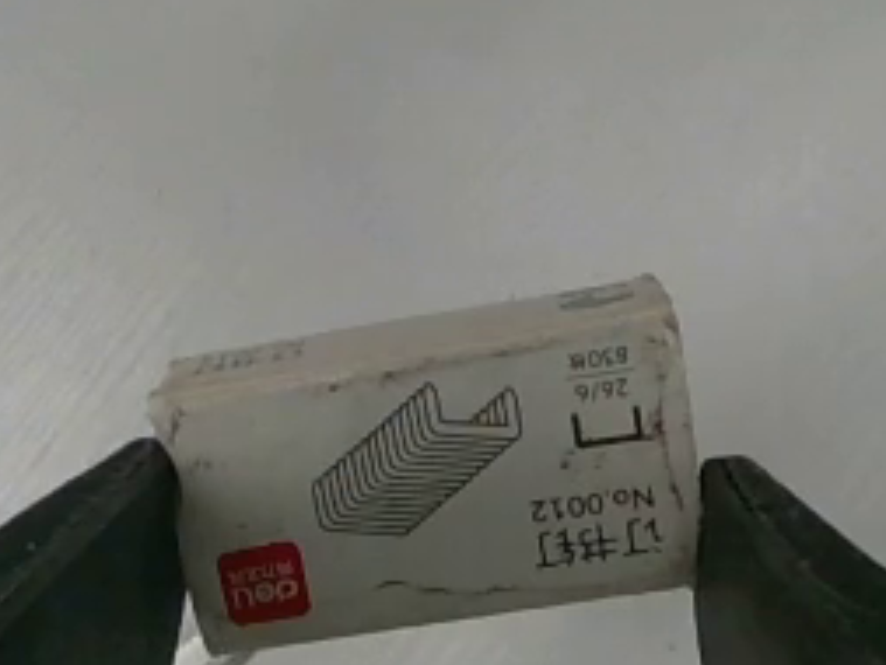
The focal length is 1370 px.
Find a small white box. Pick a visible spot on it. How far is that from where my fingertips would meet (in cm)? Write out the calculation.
Where the fingertips would meet: pixel (436, 478), depth ~ 14.9 cm
Small white box: pixel (481, 460), depth ~ 13.9 cm
Ahead = object depth - fingertip depth = 13.9 - 14.9 = -1.0 cm
Right of the fingertips ~ 0.5 cm
Down from the fingertips ~ -0.3 cm
Distance = sqrt(ahead**2 + right**2 + down**2) = sqrt((-1.0)**2 + 0.5**2 + (-0.3)**2) = 1.2 cm
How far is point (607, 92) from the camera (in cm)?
29.2
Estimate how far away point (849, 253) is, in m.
0.290
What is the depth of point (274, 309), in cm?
28.4
